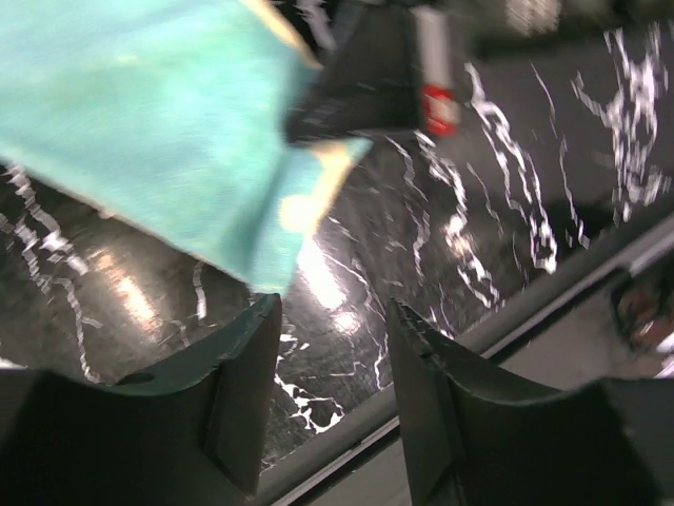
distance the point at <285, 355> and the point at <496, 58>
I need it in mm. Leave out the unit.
205
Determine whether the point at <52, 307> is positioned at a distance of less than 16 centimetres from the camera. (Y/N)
N
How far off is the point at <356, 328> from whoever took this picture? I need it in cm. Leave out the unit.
28.2
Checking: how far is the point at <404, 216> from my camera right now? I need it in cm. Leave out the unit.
27.8
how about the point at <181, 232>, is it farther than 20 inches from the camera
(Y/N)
N
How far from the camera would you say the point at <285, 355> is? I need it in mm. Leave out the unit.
270
